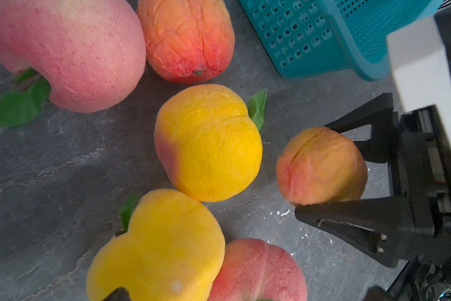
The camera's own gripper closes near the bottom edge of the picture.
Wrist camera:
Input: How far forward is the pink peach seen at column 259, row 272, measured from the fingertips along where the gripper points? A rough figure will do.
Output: 5 cm from the fingertips.
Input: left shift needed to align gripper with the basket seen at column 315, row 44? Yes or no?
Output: No.
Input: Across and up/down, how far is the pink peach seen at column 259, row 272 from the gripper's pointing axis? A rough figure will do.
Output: The gripper should go 1 cm to the right and 5 cm down.
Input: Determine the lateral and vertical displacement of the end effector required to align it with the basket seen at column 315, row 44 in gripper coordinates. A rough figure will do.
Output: The in-plane displacement from the gripper axis to the basket seen at column 315, row 44 amounts to 6 cm to the right and 8 cm up.
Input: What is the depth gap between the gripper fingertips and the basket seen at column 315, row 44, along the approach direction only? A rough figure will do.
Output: Approx. 17 cm.
